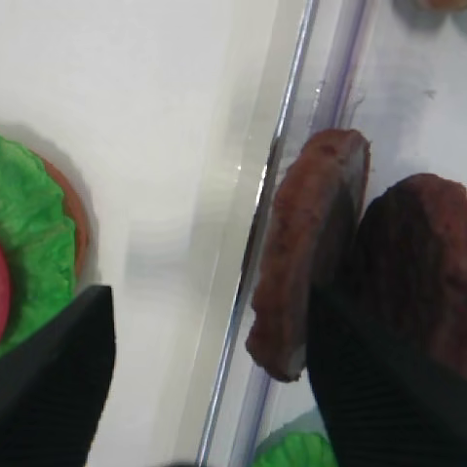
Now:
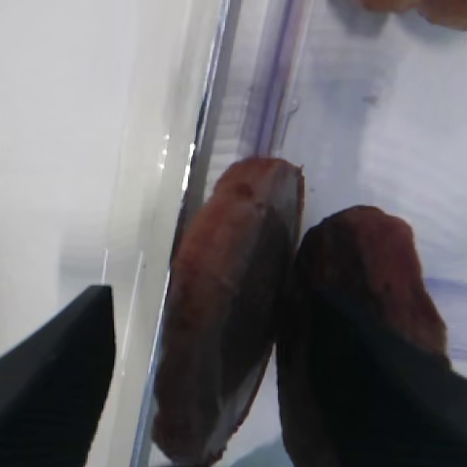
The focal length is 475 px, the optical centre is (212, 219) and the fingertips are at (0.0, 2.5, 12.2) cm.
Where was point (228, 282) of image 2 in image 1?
[319, 216]
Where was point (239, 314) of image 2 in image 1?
[323, 248]
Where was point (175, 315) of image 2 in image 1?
[274, 243]
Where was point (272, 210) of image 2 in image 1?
[348, 170]
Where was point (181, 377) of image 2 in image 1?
[277, 292]
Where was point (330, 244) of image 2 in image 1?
[395, 206]
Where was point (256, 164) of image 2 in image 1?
[336, 133]
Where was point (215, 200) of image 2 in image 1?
[304, 157]
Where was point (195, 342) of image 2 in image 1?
[290, 263]
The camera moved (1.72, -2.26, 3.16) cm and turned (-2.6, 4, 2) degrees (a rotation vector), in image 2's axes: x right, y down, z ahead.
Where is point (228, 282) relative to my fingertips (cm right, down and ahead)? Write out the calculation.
Match in image 1: (319, 216)
Lens distortion: small
Corrected for the turn = (319, 216) rotated by (2.6, -4, -2) degrees = (284, 191)
Shift in y = 191 − 282 = -91 px
Pixels from centre = 191 − 219 = -28 px
Depth = (focal length × move down − pixels from centre × move ahead) / shift = (475 × (-2.26) − (-28) × 3.16) / (-91) = (-1073.5 − (-88.48)) / (-91) = -985.02 / (-91) = 10.8 cm
Right of the camera = (x − centre x) × depth / focal length = (228 − 212) × 10.8 / 475 = 0.4 cm
Down from the camera = (y − centre y) × depth / focal length = (282 − 219) × 10.8 / 475 = 1.4 cm
Offset = (right, down, depth) − fingertips = (0.4, 1.4, 10.8) − (0.0, 2.5, 12.2) = (0.4, -1.1, -1.4) cm
If I closed now, would that point be between the fingertips? maybe
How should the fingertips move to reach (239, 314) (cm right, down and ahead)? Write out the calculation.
Match in image 1: (323, 248)
Lens distortion: small
Corrected for the turn = (323, 248) rotated by (2.6, -4, -2) degrees = (289, 223)
Shift in y = 223 − 314 = -91 px
Pixels from centre = 223 − 219 = 4 px
Depth = (focal length × move down − pixels from centre × move ahead) / shift = (475 × (-2.26) − 4 × 3.16) / (-91) = (-1073.5 − 12.64) / (-91) = -1086.14 / (-91) = 11.9 cm
Right of the camera = (x − centre x) × depth / focal length = (239 − 212) × 11.9 / 475 = 0.7 cm
Down from the camera = (y − centre y) × depth / focal length = (314 − 219) × 11.9 / 475 = 2.4 cm
Offset = (right, down, depth) − fingertips = (0.7, 2.4, 11.9) − (0.0, 2.5, 12.2) = (0.7, -0.1, -0.3) cm
If I closed now, would that point be between the fingertips? yes
